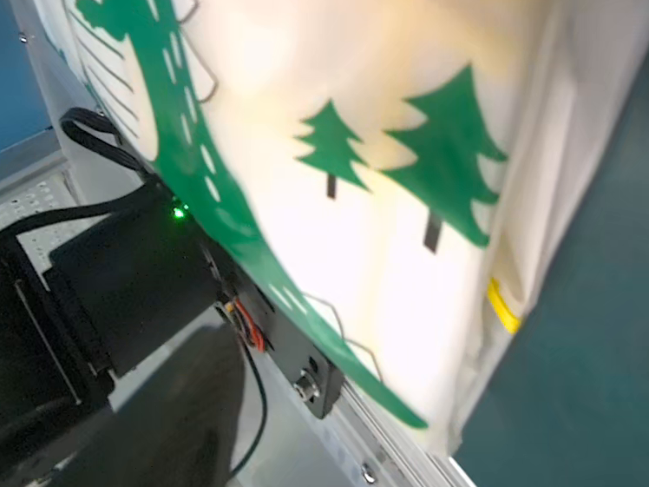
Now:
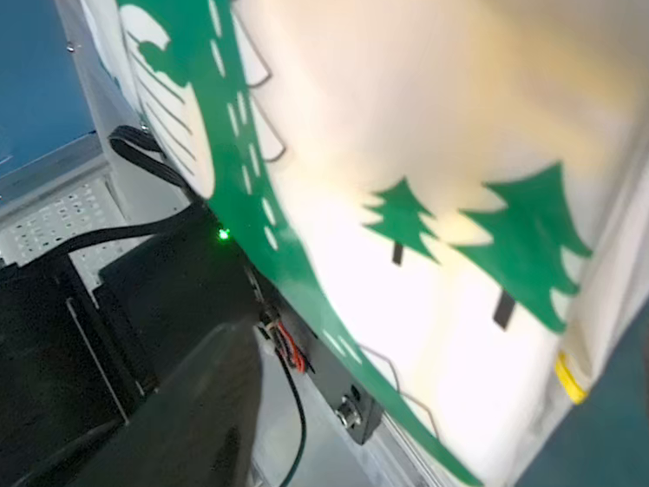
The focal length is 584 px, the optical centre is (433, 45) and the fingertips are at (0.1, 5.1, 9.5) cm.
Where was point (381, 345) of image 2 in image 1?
[321, 288]
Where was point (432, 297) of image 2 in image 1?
[367, 229]
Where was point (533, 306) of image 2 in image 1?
[458, 223]
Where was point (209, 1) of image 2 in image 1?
out of view
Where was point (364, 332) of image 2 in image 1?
[305, 276]
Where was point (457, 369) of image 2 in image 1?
[395, 303]
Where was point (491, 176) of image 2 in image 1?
[410, 90]
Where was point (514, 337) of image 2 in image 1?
[444, 259]
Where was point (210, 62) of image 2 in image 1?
[143, 5]
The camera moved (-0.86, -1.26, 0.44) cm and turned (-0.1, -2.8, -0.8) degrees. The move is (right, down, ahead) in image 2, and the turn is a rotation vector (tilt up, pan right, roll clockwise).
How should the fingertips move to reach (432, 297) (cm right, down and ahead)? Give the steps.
Same point in image 1: (367, 229)
Lens distortion: small
Without the rotation = (367, 229) rotated by (0.1, 2.8, 0.8) degrees = (393, 226)
Disparity in y = 226 − 297 = -71 px
Pixels from centre = 226 − 45 = 181 px
Depth = (focal length × move down − pixels from centre × move ahead) / disparity = (584 × (-1.26) − 181 × 0.44) / (-71) = (-735.84 − 79.64) / (-71) = -815.48 / (-71) = 11.5 cm
Right of the camera ≈ 0.0 cm
Down from the camera ≈ 4.6 cm
Offset = (right, down, depth) − fingertips = (0.0, 4.6, 11.5) − (0.1, 5.1, 9.5) = (-0.1, -0.5, 2.0) cm
Is that point where the fingertips would close? no
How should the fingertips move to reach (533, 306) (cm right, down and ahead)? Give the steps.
Same point in image 1: (458, 223)
Lens distortion: small
Without the rotation = (458, 223) rotated by (0.1, 2.8, 0.8) degrees = (484, 223)
Disparity in y = 223 − 306 = -83 px
Pixels from centre = 223 − 45 = 178 px
Depth = (focal length × move down − pixels from centre × move ahead) / disparity = (584 × (-1.26) − 178 × 0.44) / (-83) = (-735.84 − 78.32) / (-83) = -814.16 / (-83) = 9.8 cm
Right of the camera ≈ 1.7 cm
Down from the camera ≈ 4.1 cm
Offset = (right, down, depth) − fingertips = (1.7, 4.1, 9.8) − (0.1, 5.1, 9.5) = (1.6, -1.0, 0.3) cm
Is that point where the fingertips would close? maybe
